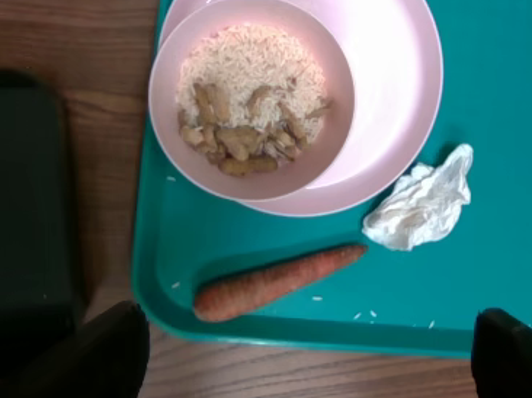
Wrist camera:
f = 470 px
How wide does the wide pale pink bowl seen at (260,10) measure in meters? Approx. 0.12 meters
Find the true width of the white tissue. Report lengths in meters. Approx. 0.05 meters
What's the end-to-end length of the white tissue in meters? Approx. 0.09 meters
